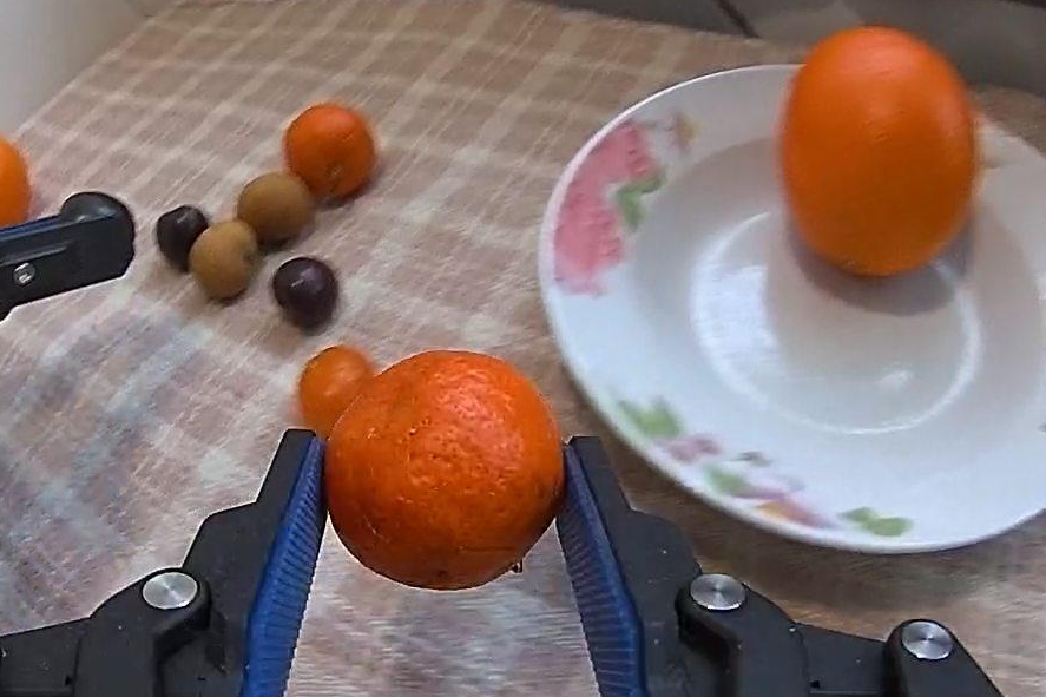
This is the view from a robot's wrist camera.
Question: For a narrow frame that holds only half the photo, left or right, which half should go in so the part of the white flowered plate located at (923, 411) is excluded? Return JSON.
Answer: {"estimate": "left"}

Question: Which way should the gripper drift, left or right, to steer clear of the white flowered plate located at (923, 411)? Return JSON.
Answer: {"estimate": "left"}

